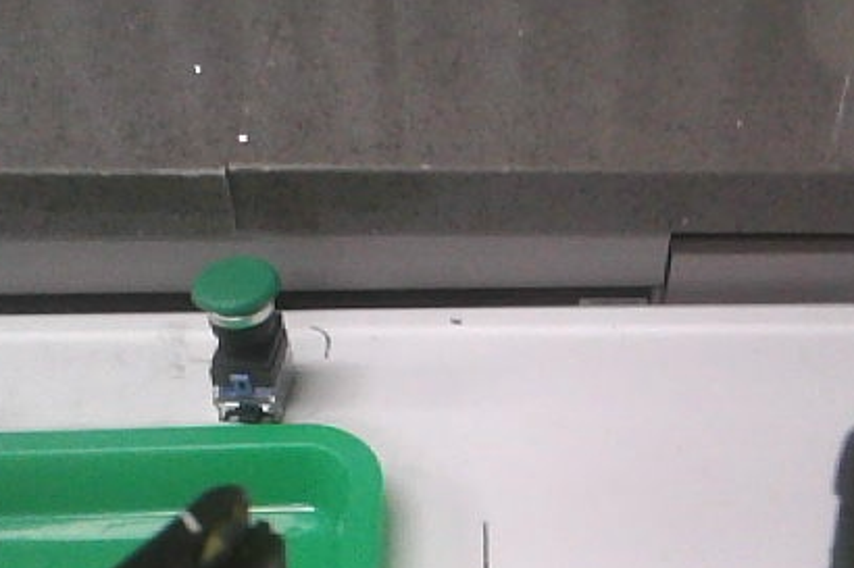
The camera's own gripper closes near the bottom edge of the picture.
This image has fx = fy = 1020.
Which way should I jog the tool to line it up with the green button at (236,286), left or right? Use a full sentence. Relative to the gripper, the green button at (236,286) is on the left.
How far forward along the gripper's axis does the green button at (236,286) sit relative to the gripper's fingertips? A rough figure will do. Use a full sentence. Along where the gripper points, the separation between its tips and the green button at (236,286) is 33 cm.
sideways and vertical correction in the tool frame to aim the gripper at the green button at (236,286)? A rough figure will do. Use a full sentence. Aligning the claw with the green button at (236,286) in the gripper's frame takes 14 cm to the left and 10 cm down.
